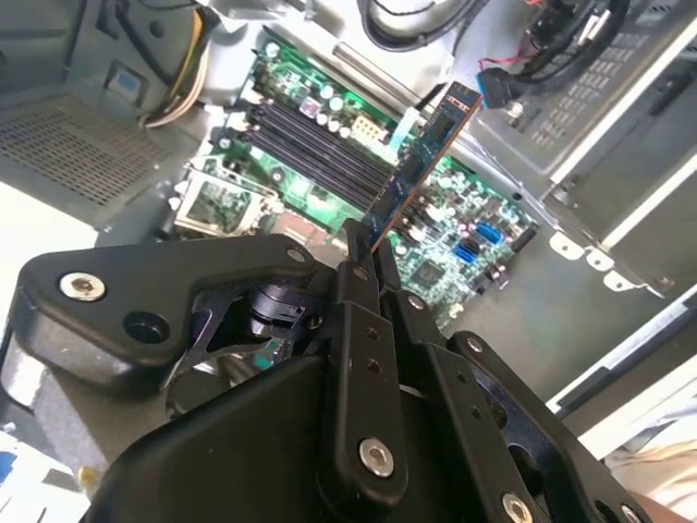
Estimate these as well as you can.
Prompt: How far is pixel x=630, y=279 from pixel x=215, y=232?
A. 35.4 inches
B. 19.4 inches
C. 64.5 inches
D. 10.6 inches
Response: D. 10.6 inches

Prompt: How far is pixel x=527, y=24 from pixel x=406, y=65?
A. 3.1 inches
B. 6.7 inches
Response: A. 3.1 inches

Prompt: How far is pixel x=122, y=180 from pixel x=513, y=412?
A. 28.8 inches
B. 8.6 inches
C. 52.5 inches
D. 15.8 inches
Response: B. 8.6 inches

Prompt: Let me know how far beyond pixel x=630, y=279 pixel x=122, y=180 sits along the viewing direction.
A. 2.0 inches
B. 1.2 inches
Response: B. 1.2 inches

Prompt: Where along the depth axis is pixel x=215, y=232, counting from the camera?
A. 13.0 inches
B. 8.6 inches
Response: A. 13.0 inches

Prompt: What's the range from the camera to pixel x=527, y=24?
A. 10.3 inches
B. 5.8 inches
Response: A. 10.3 inches

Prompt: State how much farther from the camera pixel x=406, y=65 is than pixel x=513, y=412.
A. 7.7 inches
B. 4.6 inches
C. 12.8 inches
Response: A. 7.7 inches

